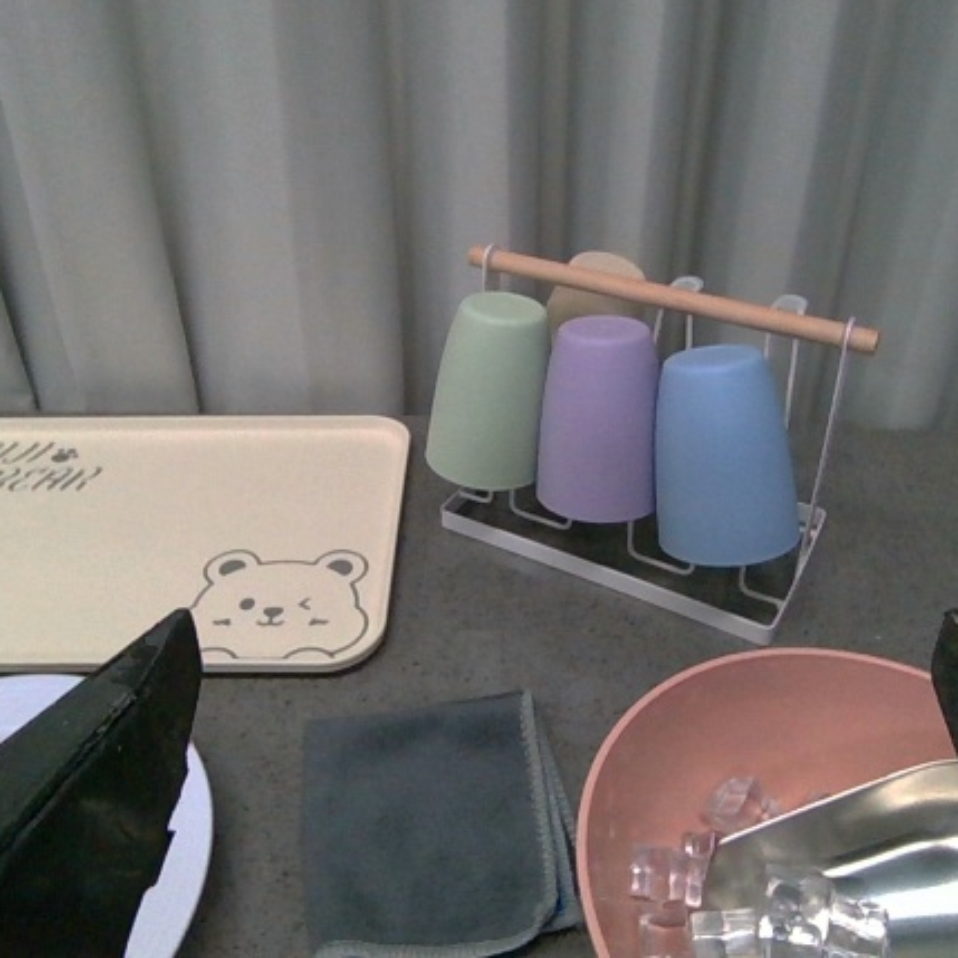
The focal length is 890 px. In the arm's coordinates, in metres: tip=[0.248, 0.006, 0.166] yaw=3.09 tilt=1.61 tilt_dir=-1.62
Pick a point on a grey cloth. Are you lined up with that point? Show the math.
Grey cloth: at (438, 829)
Spot straight below the gripper: below the picture
Offset right in the picture ≈ -0.035 m
Offset up in the picture ≈ 0.192 m
Picture right, in the arm's axes = (cos(yaw), sin(yaw)) = (cos(3.09), sin(3.09)) = (-0.999, 0.052)
Picture up, in the arm's axes = (-sin(yaw), cos(yaw)) = (-0.052, -0.999)
Move = offset right · picture right + offset up · picture up = -0.035 · (-0.999, 0.052) + 0.192 · (-0.052, -0.999) = (0.025, -0.194) m
Goal = tip + move = (0.248, 0.006) + (0.025, -0.194) = (0.273, -0.188) m
Length of the move = √(0.025² + (-0.194)²) = 0.196 m
Lined up (within 0.02 m)? 0.196 ≥ 0.02, so no
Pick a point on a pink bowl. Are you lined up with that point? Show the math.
Pink bowl: at (816, 722)
Spot straight below the gripper: below the picture
Offset right in the picture ≈ 0.129 m
Offset up in the picture ≈ 0.198 m
Picture right, in the arm's axes = (cos(yaw), sin(yaw)) = (cos(3.09), sin(3.09)) = (-0.999, 0.052)
Picture up, in the arm's axes = (-sin(yaw), cos(yaw)) = (-0.052, -0.999)
Move = offset right · picture right + offset up · picture up = 0.129 · (-0.999, 0.052) + 0.198 · (-0.052, -0.999) = (-0.139, -0.191) m
Goal = tip + move = (0.248, 0.006) + (-0.139, -0.191) = (0.109, -0.185) m
Length of the move = √((-0.139)² + (-0.191)²) = 0.236 m
Lined up (within 0.02 m)? 0.236 ≥ 0.02, so no
